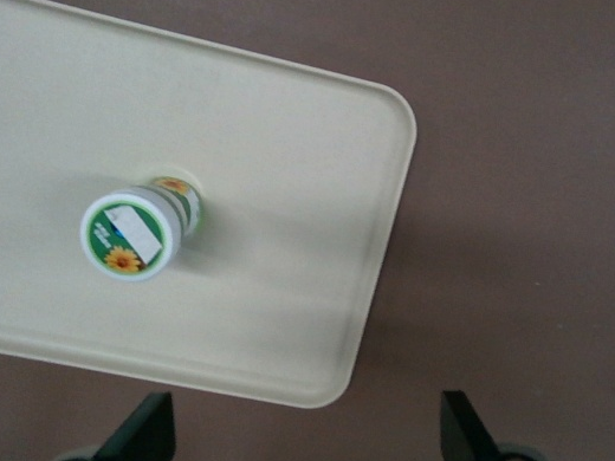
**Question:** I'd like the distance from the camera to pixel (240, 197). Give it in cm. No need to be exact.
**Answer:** 35 centimetres

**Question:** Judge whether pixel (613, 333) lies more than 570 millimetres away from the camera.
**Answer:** nope

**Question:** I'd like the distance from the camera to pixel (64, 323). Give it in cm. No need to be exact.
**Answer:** 38 centimetres

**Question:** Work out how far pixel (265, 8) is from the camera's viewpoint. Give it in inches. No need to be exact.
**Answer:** 13 inches

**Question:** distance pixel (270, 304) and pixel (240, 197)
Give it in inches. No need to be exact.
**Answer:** 4 inches

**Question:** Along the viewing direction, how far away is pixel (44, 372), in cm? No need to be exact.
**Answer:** 39 centimetres

